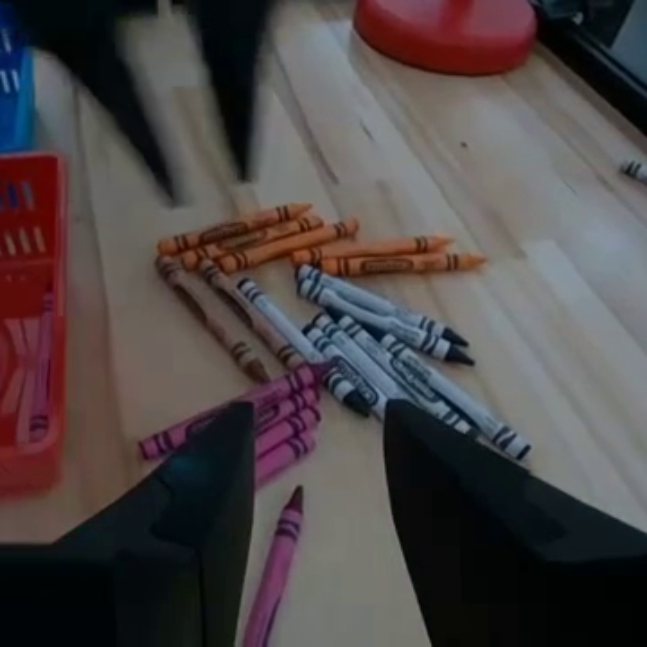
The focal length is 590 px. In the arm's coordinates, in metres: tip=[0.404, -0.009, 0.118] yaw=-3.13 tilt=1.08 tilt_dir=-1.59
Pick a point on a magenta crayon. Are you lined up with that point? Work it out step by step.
Magenta crayon: pixel (284, 541)
Going straight down, the gripper lands at: (275, 611)
Error right in the picture ~ 0.003 m
Error up in the picture ~ 0.024 m
Picture right, in the arm's axes = (cos(yaw), sin(yaw)) = (cos(-3.13), sin(-3.13)) = (-1.000, -0.012)
Picture up, in the arm's axes = (-sin(yaw), cos(yaw)) = (0.012, -1.000)
Move = error right * picture right + error up * picture up = 0.003 * (-1.000, -0.012) + 0.024 * (0.012, -1.000) = (-0.003, -0.024) m
Target = tip + move = (0.404, -0.009) + (-0.003, -0.024) = (0.401, -0.033) m
Distance to move = sqrt((-0.003)**2 + (-0.024)**2) = 0.024 m
Lined up (within 0.02 m)? 0.024 >= 0.02, so no
